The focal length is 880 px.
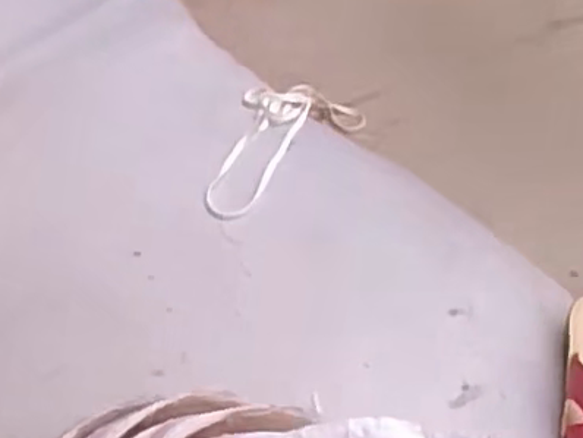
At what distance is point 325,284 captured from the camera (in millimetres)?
950

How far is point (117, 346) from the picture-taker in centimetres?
89.0

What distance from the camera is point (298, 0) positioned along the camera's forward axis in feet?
4.064

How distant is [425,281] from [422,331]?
0.212 ft

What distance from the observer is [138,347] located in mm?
891

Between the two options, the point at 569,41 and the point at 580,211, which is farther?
the point at 569,41

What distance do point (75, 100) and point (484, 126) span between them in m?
0.502

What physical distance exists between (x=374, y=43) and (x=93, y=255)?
0.476 meters

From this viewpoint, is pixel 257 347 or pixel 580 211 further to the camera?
pixel 580 211

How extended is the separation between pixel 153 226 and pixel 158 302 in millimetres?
101

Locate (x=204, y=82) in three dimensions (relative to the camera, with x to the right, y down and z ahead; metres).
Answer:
(-0.108, -0.169, 1.128)

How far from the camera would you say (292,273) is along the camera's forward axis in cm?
96.3

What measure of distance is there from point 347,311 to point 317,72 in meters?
0.372

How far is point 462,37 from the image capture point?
1220mm

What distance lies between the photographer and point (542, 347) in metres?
0.851

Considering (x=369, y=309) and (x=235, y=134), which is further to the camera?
(x=235, y=134)

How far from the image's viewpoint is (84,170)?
105.0cm

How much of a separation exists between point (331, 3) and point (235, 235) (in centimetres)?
41.0

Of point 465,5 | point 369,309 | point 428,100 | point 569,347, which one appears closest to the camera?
point 569,347

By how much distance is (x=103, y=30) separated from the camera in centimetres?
118.5

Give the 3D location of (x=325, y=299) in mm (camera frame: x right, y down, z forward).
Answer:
(37, 86, 936)

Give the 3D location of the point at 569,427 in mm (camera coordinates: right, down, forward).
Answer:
(251, 188, 773)

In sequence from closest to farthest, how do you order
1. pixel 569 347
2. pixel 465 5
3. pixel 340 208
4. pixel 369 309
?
pixel 569 347
pixel 369 309
pixel 340 208
pixel 465 5
